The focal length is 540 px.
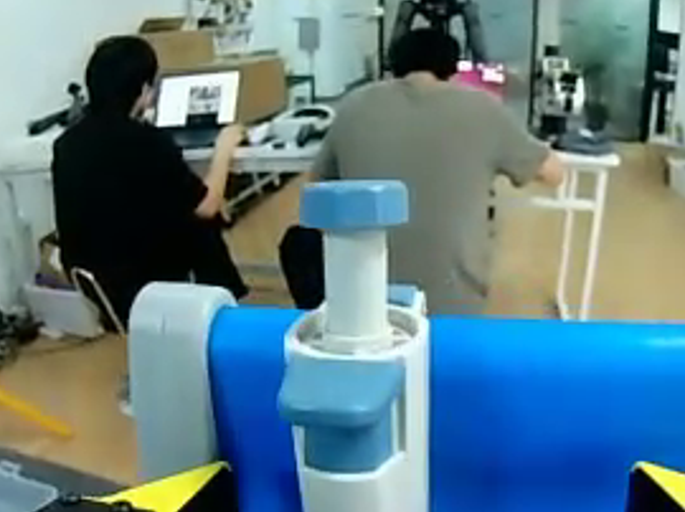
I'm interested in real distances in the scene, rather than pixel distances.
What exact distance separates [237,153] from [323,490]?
1.632 m

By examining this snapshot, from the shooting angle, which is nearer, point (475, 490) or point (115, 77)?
point (475, 490)

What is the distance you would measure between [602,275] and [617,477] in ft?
8.371

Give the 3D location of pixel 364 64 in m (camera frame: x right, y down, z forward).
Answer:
(0.186, -2.044, 5.516)

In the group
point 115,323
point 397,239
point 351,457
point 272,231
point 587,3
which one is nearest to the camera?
point 351,457

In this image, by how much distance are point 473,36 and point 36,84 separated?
7.600 feet

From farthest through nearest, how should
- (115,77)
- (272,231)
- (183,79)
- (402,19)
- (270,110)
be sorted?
(270,110)
(272,231)
(402,19)
(183,79)
(115,77)

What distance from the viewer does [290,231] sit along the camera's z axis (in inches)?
63.78

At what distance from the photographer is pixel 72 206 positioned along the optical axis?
1.360 m

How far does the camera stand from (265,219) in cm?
332.4

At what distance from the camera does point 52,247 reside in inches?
77.24

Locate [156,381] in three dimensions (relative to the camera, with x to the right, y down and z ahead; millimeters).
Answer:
(-44, 28, 117)

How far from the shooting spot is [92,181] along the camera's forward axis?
1.344 meters

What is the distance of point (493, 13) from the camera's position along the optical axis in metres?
5.043

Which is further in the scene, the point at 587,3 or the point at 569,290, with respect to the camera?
the point at 587,3

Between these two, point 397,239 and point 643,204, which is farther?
point 643,204

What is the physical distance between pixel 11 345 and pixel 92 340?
41.9 centimetres

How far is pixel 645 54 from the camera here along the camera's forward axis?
4.737m

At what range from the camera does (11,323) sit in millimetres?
2158

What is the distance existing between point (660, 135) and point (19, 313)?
18.941ft

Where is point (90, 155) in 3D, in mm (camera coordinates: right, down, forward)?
(-693, -271, 1336)

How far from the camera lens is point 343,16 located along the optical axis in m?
5.356

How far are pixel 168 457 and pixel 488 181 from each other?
46.95 inches
